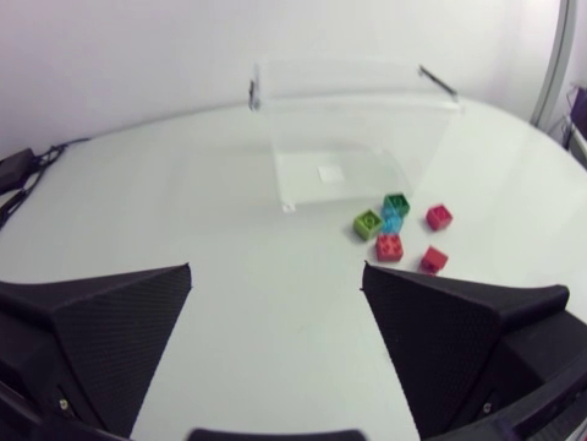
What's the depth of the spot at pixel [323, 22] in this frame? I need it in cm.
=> The camera is 54.5 centimetres from the spot at pixel [323, 22].
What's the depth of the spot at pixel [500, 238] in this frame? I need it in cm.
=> The camera is 37.3 centimetres from the spot at pixel [500, 238].
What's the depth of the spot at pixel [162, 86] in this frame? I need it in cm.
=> The camera is 56.4 centimetres from the spot at pixel [162, 86].
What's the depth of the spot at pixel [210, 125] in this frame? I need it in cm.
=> The camera is 58.9 centimetres from the spot at pixel [210, 125].
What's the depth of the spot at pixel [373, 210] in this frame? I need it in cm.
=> The camera is 41.7 centimetres from the spot at pixel [373, 210].
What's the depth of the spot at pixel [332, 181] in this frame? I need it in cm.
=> The camera is 45.8 centimetres from the spot at pixel [332, 181].
